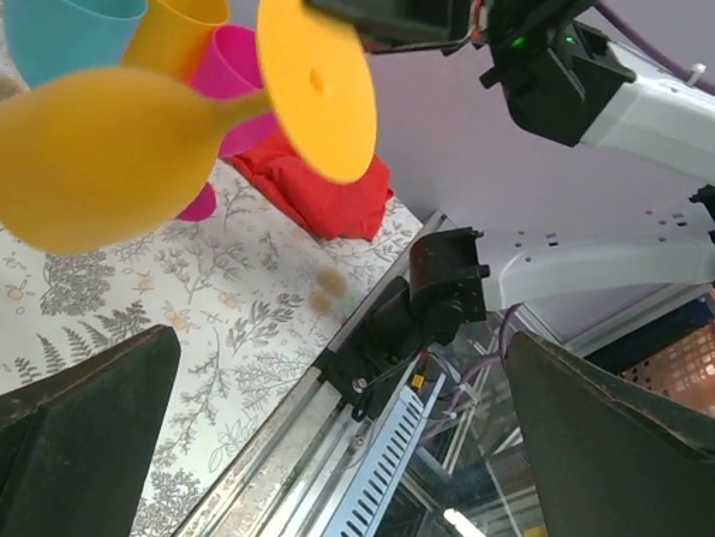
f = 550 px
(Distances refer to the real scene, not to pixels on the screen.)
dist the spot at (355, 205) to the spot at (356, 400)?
Approx. 24.9cm.
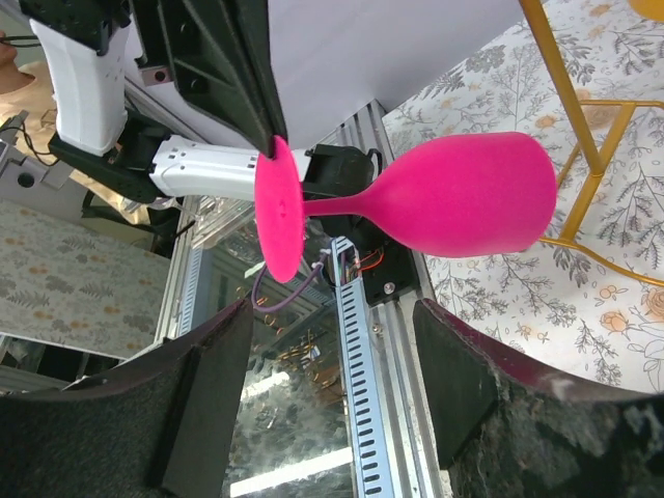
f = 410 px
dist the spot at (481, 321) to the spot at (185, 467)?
Approx. 37.1cm.
